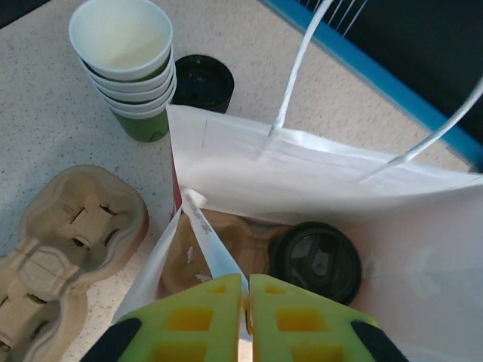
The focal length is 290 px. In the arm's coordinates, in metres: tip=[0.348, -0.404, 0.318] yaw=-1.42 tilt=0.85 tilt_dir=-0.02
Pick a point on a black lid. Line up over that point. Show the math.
Black lid: pixel (312, 256)
Going straight down, the gripper lands at: (200, 288)
Gap right in the image ≈ 0.103 m
Gap up in the image ≈ 0.031 m
Image right, in the arm's axes = (cos(yaw), sin(yaw)) = (cos(-1.42), sin(-1.42)) = (0.150, -0.989)
Image up, in the arm's axes = (-sin(yaw), cos(yaw)) = (0.989, 0.150)
Move = gap right × image right + gap up × image up = 0.103 × (0.150, -0.989) + 0.031 × (0.989, 0.150) = (0.046, -0.097) m
Target = tip + move = (0.348, -0.404) + (0.046, -0.097) = (0.394, -0.501) m
Distance to move = √(0.046² + (-0.097)²) = 0.107 m
Lined up already (within 0.02 m)? 0.107 ≥ 0.02, so no
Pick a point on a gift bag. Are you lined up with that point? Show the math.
Gift bag: pixel (410, 215)
Going straight down, the gripper lands at: (200, 288)
Gap right in the image ≈ 0.161 m
Gap up in the image ≈ 0.059 m
Image right, in the arm's axes = (cos(yaw), sin(yaw)) = (cos(-1.42), sin(-1.42)) = (0.150, -0.989)
Image up, in the arm's axes = (-sin(yaw), cos(yaw)) = (0.989, 0.150)
Move = gap right × image right + gap up × image up = 0.161 × (0.150, -0.989) + 0.059 × (0.989, 0.150) = (0.083, -0.150) m
Target = tip + move = (0.348, -0.404) + (0.083, -0.150) = (0.431, -0.554) m
Distance to move = √(0.083² + (-0.150)²) = 0.171 m
Lined up (within 0.02 m)? 0.171 ≥ 0.02, so no
